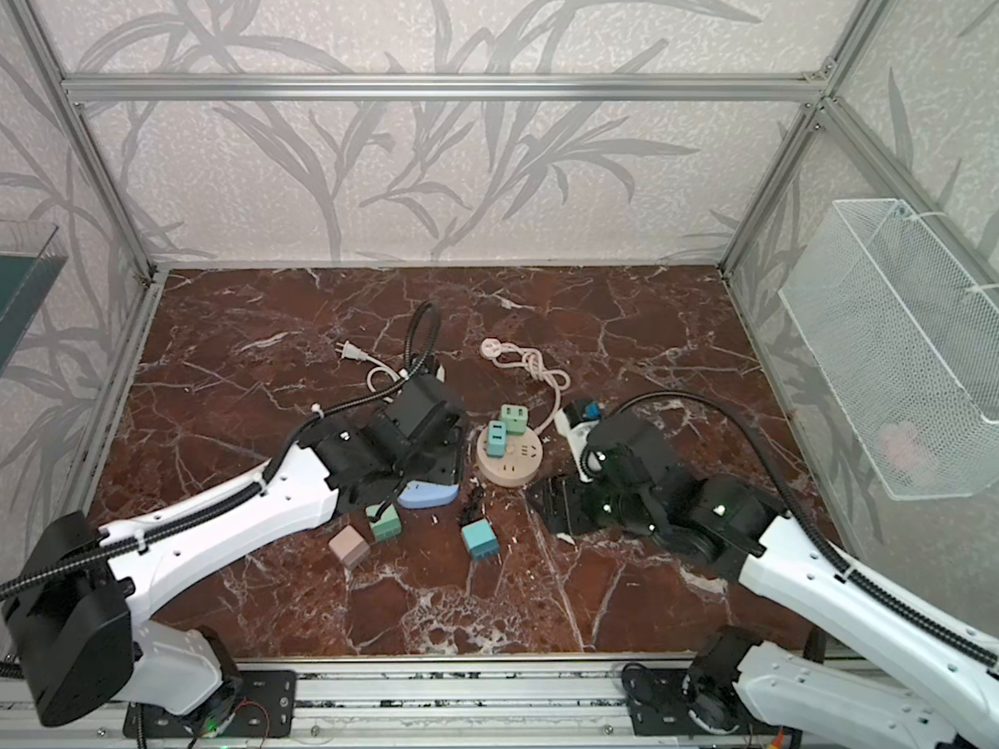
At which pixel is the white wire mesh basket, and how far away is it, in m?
(916, 398), 0.802 m
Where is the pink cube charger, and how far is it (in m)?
(349, 548), 0.854 m
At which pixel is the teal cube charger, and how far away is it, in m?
(482, 543), 0.862 m
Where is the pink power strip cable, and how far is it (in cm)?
(505, 356), 109.6 cm
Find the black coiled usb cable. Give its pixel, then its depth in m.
(474, 508), 0.907 m
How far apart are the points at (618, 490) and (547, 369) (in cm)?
45.9
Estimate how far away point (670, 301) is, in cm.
118.6
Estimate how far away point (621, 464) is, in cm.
59.3
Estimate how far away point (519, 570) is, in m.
0.861
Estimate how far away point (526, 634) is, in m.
0.809
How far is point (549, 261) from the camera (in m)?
1.275
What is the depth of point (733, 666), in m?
0.647
